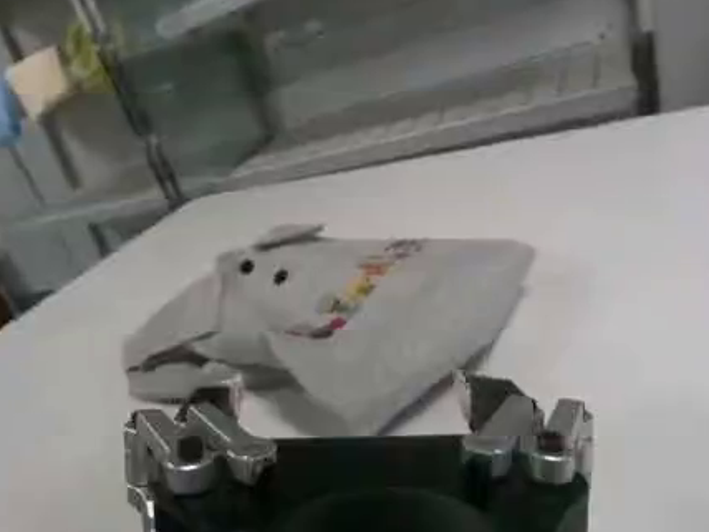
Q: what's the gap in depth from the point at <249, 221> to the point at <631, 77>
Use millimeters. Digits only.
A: 214
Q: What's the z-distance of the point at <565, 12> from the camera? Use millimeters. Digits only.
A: 1193
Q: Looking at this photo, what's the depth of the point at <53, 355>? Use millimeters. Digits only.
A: 552
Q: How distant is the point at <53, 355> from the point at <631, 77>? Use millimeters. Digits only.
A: 970
